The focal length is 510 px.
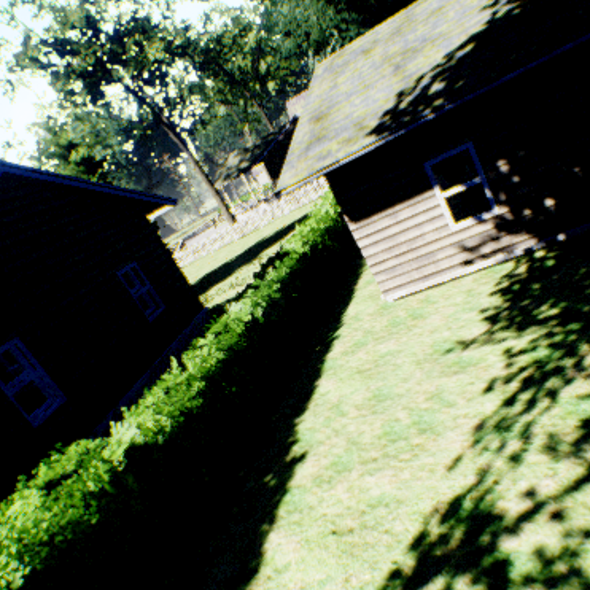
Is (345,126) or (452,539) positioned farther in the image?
(345,126)

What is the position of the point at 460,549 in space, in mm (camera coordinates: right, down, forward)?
(1687, 2597, 4887)

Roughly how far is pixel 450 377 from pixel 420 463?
1.92 metres

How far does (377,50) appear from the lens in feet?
43.3

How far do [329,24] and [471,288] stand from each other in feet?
147

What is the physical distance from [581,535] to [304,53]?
5517 cm

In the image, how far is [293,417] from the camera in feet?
30.9

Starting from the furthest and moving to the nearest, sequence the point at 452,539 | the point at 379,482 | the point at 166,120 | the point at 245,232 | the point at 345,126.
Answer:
the point at 245,232, the point at 166,120, the point at 345,126, the point at 379,482, the point at 452,539

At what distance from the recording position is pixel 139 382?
1287 cm

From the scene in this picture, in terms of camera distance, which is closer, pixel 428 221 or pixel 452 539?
pixel 452 539

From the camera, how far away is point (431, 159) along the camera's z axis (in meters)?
10.6

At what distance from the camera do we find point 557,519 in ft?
15.2

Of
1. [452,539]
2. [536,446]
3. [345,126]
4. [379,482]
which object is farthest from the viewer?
[345,126]

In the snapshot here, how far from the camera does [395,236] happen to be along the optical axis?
11.5 meters

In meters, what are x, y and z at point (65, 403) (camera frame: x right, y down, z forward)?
(-4.74, 2.30, 10.82)

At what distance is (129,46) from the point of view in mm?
39594

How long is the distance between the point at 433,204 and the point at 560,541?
7797 millimetres

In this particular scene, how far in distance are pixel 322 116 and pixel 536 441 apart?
897 centimetres

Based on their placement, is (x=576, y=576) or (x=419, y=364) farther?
(x=419, y=364)

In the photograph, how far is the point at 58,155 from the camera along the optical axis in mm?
49360

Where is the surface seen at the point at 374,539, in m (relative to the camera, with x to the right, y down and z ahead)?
(0.92, 2.83, 5.61)

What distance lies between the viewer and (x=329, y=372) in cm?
1037

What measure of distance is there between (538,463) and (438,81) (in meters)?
7.26
